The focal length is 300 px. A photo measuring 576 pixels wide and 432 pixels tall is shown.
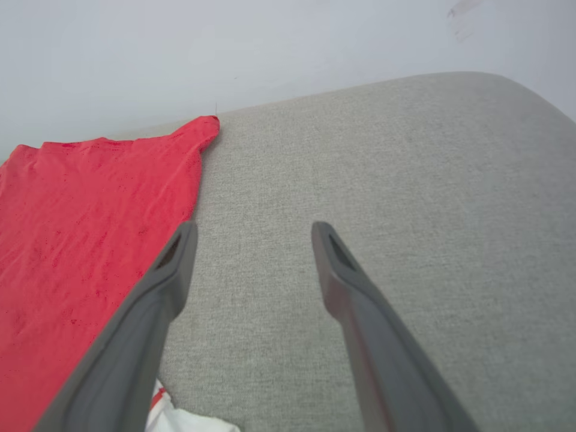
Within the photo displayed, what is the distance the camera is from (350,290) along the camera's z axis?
0.081 metres

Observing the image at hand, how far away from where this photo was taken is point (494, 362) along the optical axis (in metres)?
0.169

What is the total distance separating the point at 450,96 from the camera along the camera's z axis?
1.123 ft

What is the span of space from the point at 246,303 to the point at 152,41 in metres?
0.468

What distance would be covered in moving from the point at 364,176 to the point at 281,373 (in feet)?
0.563

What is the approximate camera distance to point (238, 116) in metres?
0.374

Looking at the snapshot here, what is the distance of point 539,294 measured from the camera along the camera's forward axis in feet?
0.625

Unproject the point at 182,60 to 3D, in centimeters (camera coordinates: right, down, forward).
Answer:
(-17.9, -26.5, 47.5)

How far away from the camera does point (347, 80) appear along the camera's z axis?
53.0cm

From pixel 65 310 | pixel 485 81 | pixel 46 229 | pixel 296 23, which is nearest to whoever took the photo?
pixel 65 310

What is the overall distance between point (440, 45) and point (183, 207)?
503 mm

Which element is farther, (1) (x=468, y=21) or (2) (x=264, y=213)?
(1) (x=468, y=21)

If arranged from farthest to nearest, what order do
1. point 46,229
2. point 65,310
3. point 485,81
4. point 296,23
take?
point 296,23
point 485,81
point 46,229
point 65,310

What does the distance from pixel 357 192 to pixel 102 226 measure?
9.13 inches

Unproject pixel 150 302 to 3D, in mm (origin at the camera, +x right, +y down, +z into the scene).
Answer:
(-35, 22, 70)

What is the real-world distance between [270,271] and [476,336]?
12.8cm

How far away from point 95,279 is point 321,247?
207 mm

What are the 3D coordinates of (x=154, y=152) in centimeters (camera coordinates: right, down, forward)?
(-15.8, -7.6, 32.9)

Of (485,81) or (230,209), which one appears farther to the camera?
(485,81)

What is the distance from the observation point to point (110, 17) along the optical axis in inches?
16.29

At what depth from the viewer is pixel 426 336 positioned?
0.586ft

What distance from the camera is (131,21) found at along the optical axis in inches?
16.62

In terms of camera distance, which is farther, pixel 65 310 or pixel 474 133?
pixel 474 133
